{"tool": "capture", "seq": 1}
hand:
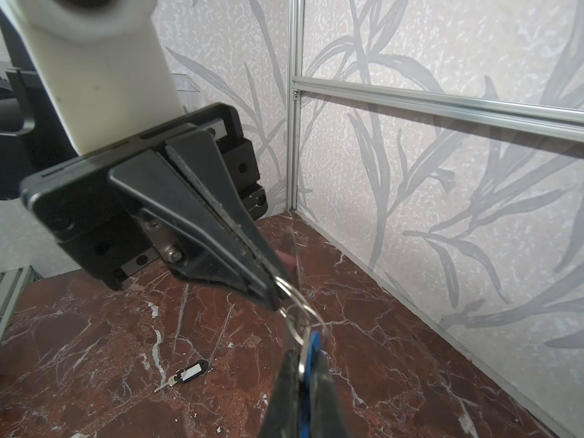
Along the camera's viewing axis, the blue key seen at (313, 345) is 87 millimetres out.
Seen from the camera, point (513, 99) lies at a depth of 345 millimetres.
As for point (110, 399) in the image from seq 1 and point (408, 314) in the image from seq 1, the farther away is point (408, 314) in the image from seq 1.
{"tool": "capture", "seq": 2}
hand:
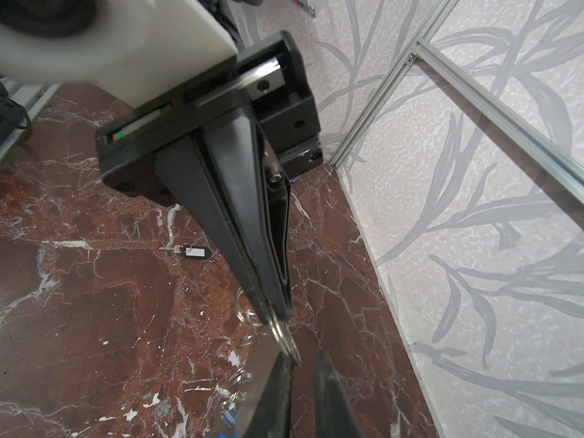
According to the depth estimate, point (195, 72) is 107 millimetres from the camera.
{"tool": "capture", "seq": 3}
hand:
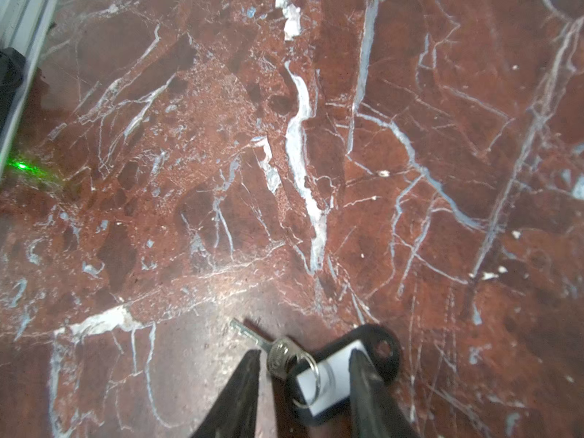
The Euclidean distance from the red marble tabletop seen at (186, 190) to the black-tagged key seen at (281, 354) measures 100 millimetres.
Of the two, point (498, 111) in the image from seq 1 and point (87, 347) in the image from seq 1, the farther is point (87, 347) in the image from seq 1.
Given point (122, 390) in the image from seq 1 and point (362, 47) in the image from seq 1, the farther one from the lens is point (362, 47) in the image from seq 1.
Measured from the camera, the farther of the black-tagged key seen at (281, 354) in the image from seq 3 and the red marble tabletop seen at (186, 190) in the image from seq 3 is the red marble tabletop.
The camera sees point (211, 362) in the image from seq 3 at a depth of 113 millimetres.
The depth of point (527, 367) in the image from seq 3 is 85 millimetres.
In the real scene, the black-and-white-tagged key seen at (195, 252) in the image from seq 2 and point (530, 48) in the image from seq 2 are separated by 695 millimetres, point to point.
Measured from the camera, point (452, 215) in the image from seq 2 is 518 millimetres away.
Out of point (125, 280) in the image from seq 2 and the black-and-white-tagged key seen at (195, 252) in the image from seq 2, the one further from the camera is the black-and-white-tagged key seen at (195, 252) in the image from seq 2.
